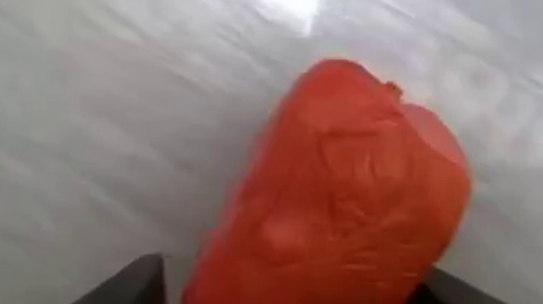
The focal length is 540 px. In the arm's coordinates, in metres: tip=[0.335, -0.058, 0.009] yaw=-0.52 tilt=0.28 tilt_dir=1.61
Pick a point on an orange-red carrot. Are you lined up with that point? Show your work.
Orange-red carrot: at (310, 268)
Going straight down, the gripper lands at: (272, 278)
Error right in the picture: about 0.006 m
Error up in the picture: about 0.009 m
Picture right, in the arm's axes = (cos(yaw), sin(yaw)) = (cos(-0.52), sin(-0.52)) = (0.868, -0.497)
Picture up, in the arm's axes = (-sin(yaw), cos(yaw)) = (0.497, 0.868)
Move = error right * picture right + error up * picture up = 0.006 * (0.868, -0.497) + 0.009 * (0.497, 0.868) = (0.010, 0.005) m
Goal = tip + move = (0.335, -0.058) + (0.010, 0.005) = (0.345, -0.053) m
Distance to move = sqrt(0.010^2 + 0.005^2) = 0.011 m
Lined up (within 0.02 m)? 0.011 < 0.02, so yes
